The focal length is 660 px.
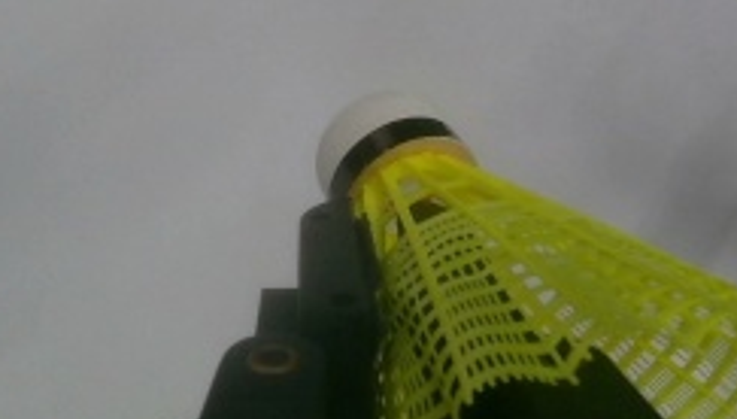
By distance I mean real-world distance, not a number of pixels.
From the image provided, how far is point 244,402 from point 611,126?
1.103 ft

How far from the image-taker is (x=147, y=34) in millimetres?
273

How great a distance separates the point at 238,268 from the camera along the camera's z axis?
0.842ft

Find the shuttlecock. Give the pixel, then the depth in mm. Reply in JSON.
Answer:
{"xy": [520, 320], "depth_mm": 79}

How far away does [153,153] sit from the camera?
0.26m

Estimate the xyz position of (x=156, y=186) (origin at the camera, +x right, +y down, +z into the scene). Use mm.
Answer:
(-84, -9, 254)

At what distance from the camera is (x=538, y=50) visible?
36.1cm

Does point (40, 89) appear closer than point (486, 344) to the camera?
No

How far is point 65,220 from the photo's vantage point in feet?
0.77

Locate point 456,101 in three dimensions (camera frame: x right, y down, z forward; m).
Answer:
(0.042, -0.053, 0.328)

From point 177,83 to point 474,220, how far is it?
0.21 m

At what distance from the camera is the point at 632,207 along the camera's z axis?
13.81 inches

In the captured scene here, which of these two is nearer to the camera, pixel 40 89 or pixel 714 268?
pixel 40 89

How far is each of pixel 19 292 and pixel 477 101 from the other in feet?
0.74

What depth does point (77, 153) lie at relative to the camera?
0.806 ft

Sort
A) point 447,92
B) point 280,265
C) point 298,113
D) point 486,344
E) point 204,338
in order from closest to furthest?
point 486,344 < point 204,338 < point 280,265 < point 298,113 < point 447,92

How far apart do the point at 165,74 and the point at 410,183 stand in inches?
7.88

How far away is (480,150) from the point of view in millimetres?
324
